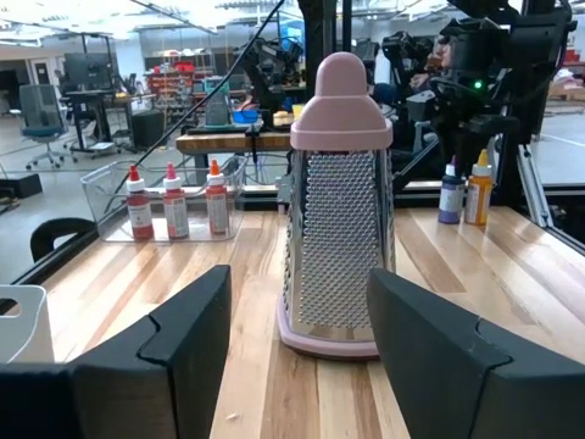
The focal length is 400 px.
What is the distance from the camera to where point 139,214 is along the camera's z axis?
24.66 inches

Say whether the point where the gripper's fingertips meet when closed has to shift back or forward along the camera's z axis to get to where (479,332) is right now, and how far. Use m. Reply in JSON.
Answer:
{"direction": "back", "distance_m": 0.039}

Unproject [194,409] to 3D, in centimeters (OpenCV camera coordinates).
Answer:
(-1.8, 3.4, 7.0)

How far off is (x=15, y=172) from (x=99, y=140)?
0.88 meters

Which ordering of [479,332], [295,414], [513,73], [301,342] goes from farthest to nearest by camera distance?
[513,73] → [301,342] → [295,414] → [479,332]

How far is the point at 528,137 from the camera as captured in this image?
774mm

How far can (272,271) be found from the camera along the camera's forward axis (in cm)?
53.2

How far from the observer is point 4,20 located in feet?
12.75

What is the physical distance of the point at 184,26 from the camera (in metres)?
4.08

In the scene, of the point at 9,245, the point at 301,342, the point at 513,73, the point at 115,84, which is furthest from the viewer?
the point at 115,84

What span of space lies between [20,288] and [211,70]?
13.741 feet

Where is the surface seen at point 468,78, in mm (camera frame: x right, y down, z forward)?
(249, -200, 576)

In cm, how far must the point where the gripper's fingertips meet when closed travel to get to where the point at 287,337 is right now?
27.1

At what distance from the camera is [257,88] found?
204.0cm

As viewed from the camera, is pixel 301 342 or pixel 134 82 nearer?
pixel 301 342

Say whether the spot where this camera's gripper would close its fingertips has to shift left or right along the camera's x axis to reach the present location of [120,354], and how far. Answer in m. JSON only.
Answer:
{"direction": "left", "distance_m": 0.030}

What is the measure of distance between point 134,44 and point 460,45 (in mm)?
4364

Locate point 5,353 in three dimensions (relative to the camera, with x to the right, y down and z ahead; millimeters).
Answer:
(-266, 124, 344)

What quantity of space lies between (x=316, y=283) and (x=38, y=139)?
177.39 inches

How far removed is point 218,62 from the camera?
13.490 feet

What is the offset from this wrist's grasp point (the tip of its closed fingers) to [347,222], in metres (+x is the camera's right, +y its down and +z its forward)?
(0.042, -0.018, 0.216)

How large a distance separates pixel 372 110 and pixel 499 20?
1.219 feet

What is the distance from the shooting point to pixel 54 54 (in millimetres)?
4109

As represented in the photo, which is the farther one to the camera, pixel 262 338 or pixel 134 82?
pixel 134 82

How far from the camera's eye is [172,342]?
0.211 ft

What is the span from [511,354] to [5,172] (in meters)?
4.58

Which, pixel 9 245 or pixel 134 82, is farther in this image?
pixel 134 82
